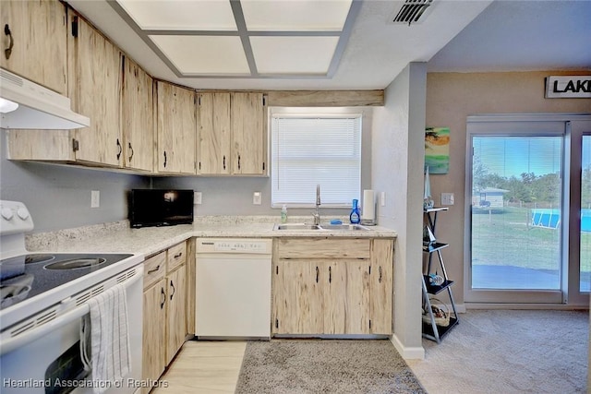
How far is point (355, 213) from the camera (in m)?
2.75
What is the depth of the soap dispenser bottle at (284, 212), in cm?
278.9
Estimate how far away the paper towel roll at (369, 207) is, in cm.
269.3
